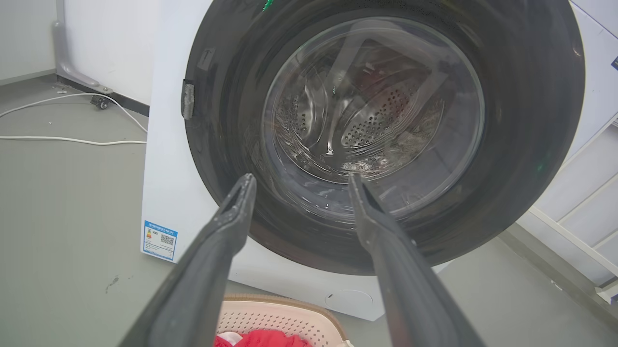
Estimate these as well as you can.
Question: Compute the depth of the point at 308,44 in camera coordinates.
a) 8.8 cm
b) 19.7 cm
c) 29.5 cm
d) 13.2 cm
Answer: c)

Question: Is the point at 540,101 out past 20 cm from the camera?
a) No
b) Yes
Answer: b)

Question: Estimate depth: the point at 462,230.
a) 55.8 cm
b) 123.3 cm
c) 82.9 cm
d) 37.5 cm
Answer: d)

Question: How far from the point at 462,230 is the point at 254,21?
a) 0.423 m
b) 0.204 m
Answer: a)

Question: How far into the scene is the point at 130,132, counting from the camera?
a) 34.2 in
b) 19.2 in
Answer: a)

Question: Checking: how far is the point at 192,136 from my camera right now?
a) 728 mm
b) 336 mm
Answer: b)

